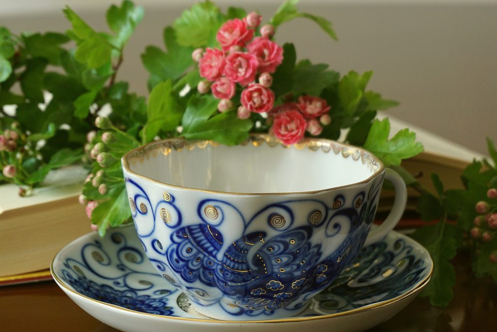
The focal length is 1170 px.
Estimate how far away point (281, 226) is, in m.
0.444
